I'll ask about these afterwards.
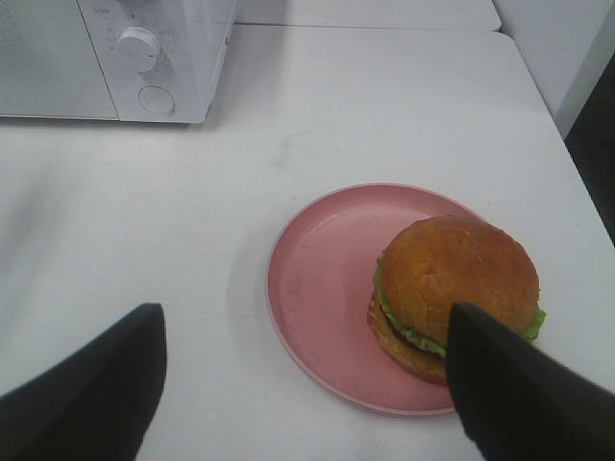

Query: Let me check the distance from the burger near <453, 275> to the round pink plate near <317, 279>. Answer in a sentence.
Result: A string stretched from the burger near <453, 275> to the round pink plate near <317, 279> would measure 13.7 cm.
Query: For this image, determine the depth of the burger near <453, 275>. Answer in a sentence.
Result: In this image, the depth of the burger near <453, 275> is roughly 29.9 cm.
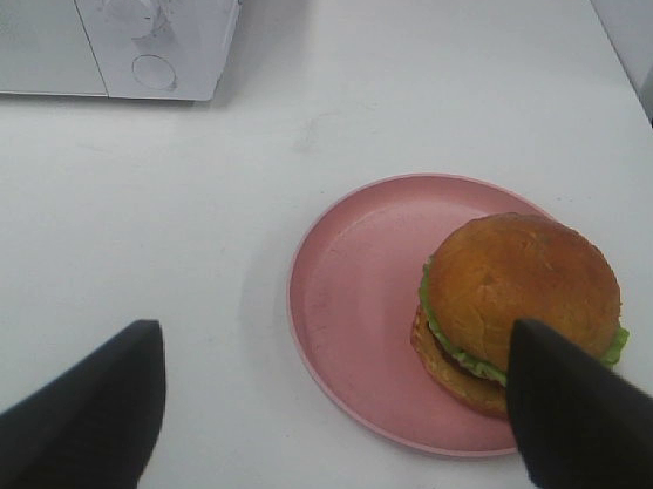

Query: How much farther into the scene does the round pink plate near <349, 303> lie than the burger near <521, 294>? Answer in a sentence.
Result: Seen from the camera, the round pink plate near <349, 303> lies further off than the burger near <521, 294> by about 10.9 cm.
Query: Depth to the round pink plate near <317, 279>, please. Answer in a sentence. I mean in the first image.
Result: From where the picture was taken, the round pink plate near <317, 279> is about 40.8 cm away.
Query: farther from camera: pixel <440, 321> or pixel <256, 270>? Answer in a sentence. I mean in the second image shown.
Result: In terms of distance to the camera, between pixel <440, 321> and pixel <256, 270> the larger belongs to pixel <256, 270>.
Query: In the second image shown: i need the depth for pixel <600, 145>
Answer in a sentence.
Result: Pixel <600, 145> has a depth from the camera of 50.8 cm.
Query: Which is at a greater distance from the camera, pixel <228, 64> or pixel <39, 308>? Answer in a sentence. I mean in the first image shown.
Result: Of pixel <228, 64> and pixel <39, 308>, the one farther from the camera is pixel <228, 64>.
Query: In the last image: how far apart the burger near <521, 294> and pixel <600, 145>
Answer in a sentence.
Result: The segment joining the burger near <521, 294> and pixel <600, 145> has a length of 27.8 cm.
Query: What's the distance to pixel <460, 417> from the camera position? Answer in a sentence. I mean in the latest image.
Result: The distance from the camera to pixel <460, 417> comes out to 36.0 cm.
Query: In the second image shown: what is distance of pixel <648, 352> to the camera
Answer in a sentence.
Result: The distance between the lens and pixel <648, 352> is 39.0 cm.
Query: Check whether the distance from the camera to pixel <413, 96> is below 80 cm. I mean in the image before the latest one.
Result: Yes
